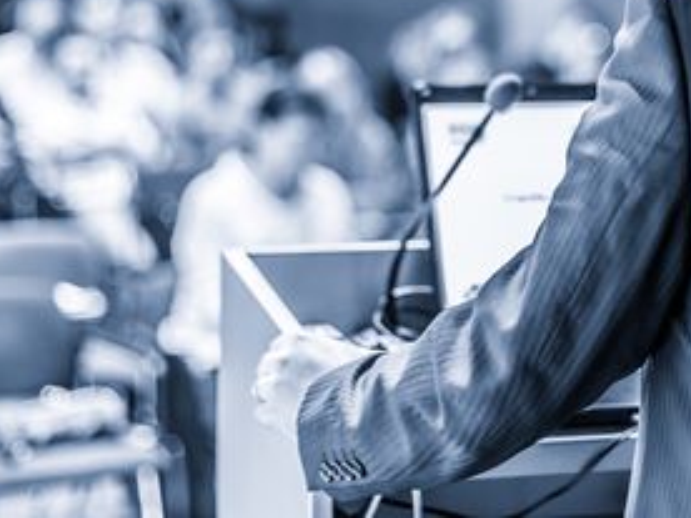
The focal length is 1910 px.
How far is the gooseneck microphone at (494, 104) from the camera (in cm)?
230.7
